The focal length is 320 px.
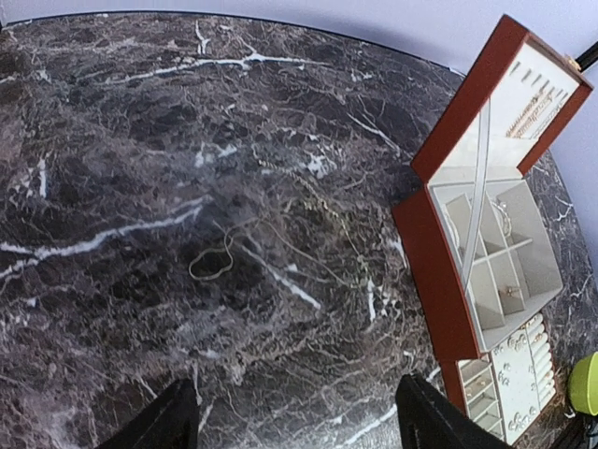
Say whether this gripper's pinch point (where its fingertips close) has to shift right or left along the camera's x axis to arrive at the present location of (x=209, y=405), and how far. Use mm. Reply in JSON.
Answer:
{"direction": "left", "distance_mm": 64}

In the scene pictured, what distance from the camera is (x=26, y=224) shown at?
0.670 ft

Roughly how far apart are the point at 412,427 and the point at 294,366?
0.591 ft

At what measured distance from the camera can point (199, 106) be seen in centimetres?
30.1

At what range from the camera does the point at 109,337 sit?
203 mm

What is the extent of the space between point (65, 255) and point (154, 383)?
121mm

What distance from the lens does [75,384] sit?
7.08 inches

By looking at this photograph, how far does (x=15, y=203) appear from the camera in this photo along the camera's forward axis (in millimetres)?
205

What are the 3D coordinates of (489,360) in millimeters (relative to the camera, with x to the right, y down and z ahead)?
(220, 150, 288)

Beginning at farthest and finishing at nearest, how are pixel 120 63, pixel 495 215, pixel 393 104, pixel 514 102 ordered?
1. pixel 393 104
2. pixel 495 215
3. pixel 120 63
4. pixel 514 102

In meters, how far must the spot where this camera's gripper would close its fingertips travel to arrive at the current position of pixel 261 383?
0.16

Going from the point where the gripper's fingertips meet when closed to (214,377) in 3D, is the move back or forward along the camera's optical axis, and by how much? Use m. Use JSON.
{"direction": "forward", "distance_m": 0.127}

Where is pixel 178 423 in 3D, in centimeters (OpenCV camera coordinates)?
(-3.1, 5.4, 7.2)

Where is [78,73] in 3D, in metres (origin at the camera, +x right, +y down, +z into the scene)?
(-0.229, -0.164, 0.266)

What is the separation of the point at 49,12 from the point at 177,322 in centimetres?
44.8

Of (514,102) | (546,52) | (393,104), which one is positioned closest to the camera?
(546,52)

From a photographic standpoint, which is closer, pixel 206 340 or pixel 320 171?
pixel 206 340

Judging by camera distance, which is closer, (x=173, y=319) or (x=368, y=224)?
(x=173, y=319)

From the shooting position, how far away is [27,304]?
185 millimetres

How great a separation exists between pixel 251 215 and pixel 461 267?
19.4cm

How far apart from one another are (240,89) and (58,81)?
0.672 ft

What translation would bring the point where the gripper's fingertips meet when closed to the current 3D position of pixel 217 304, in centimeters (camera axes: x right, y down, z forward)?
(-6.0, 0.7, 14.9)

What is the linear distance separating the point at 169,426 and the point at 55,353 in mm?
190

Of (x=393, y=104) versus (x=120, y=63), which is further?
(x=393, y=104)

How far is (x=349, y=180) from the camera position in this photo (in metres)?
0.33

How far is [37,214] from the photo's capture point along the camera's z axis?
0.692 feet

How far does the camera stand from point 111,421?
18.0 centimetres
